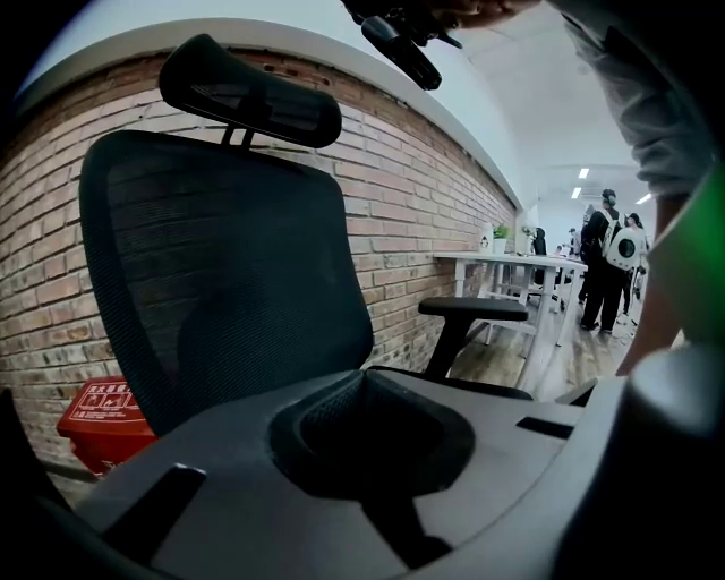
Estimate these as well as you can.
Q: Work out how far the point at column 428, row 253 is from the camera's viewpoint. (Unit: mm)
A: The depth is 776 mm.
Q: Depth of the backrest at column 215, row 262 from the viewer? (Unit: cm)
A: 20.0 cm from the camera.
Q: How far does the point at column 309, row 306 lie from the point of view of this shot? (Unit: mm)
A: 311 mm or so.
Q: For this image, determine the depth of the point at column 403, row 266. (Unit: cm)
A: Looks like 68.8 cm.
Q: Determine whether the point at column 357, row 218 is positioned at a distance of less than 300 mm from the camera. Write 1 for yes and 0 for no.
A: 0
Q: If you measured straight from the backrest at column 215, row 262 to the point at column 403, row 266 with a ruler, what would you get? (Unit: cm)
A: It comes to 62.3 cm.
